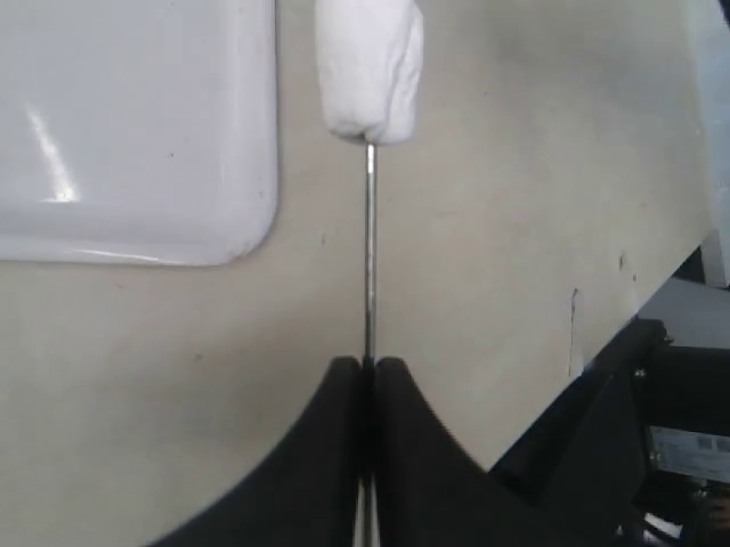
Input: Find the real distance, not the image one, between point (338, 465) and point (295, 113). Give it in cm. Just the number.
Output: 20.4
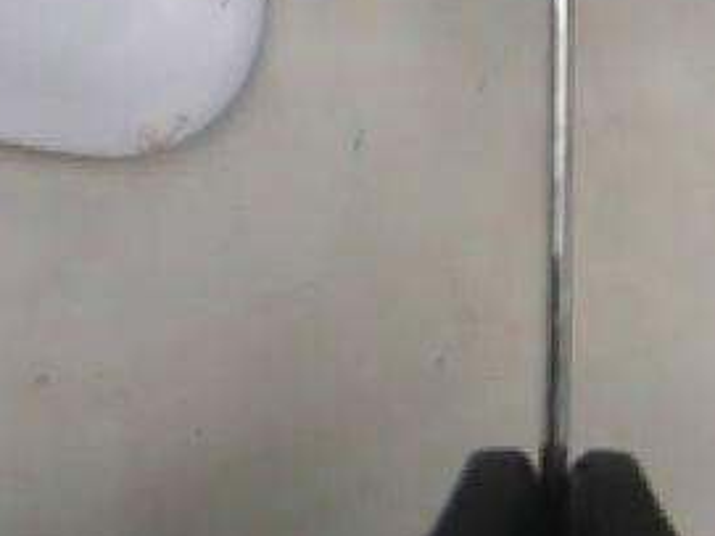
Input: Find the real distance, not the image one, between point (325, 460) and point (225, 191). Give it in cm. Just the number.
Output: 5.3
